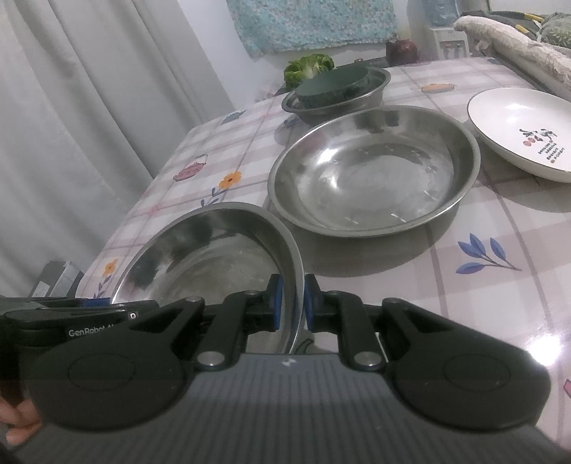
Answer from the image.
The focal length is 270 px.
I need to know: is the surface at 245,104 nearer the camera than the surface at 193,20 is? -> no
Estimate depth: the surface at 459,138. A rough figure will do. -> 20 centimetres
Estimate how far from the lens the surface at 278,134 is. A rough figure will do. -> 41 centimetres
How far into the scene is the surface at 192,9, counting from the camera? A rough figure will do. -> 131 centimetres
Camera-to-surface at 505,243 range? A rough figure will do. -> 15 centimetres
